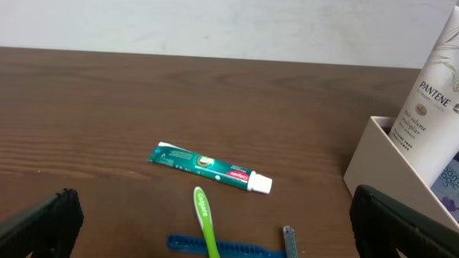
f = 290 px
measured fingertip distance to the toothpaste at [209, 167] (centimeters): 23
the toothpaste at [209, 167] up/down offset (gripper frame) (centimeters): down by 13
